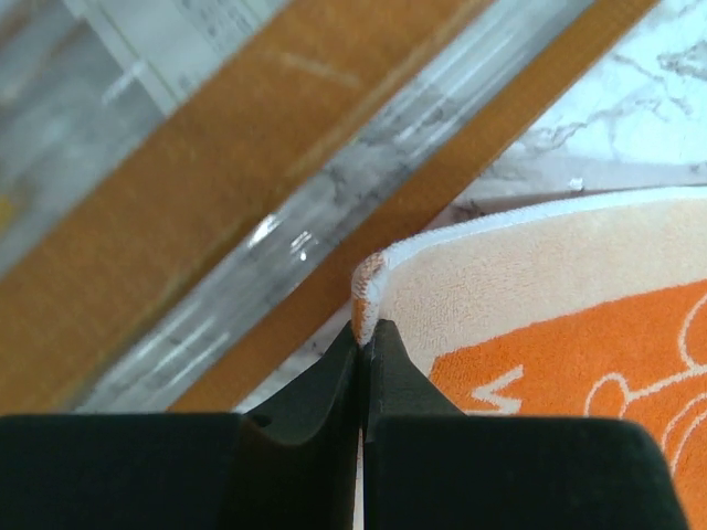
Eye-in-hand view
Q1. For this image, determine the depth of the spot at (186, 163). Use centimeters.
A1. 22.4 cm from the camera.

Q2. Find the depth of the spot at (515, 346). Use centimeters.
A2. I'd estimate 21.5 cm.

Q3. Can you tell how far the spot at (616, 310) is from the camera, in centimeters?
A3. I'd estimate 21.9 cm.

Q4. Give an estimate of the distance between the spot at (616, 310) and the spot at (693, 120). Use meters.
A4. Close to 0.112 m.

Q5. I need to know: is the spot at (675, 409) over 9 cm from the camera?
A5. Yes

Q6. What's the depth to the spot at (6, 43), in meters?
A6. The depth is 0.215 m.

